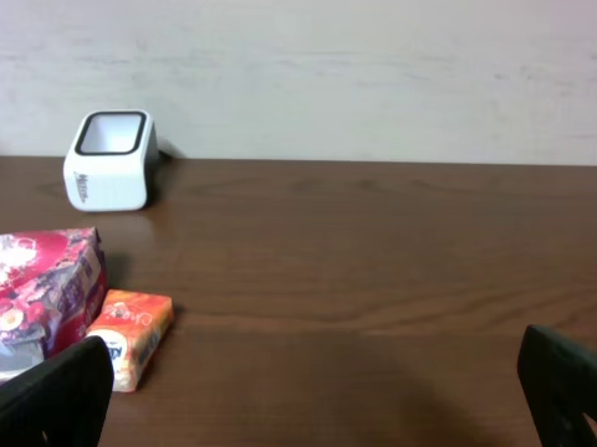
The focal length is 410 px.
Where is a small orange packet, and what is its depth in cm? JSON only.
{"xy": [132, 322], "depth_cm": 27.7}
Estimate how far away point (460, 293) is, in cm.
35.4
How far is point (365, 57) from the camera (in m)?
0.526
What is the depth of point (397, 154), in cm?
59.6
